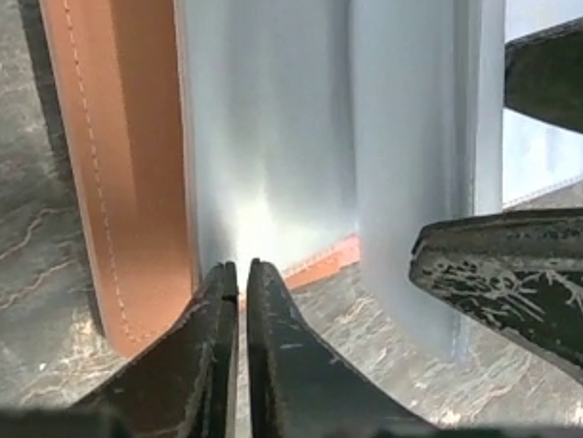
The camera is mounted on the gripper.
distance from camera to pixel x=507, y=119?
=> 19 cm
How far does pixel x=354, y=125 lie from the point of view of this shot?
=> 15 cm
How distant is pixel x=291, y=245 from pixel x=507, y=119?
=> 7 cm
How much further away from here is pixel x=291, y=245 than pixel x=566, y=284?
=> 5 cm
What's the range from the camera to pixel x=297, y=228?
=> 15 cm
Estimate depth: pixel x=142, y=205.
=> 15 cm
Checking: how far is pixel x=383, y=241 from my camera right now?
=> 15 cm
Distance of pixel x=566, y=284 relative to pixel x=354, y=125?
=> 6 cm
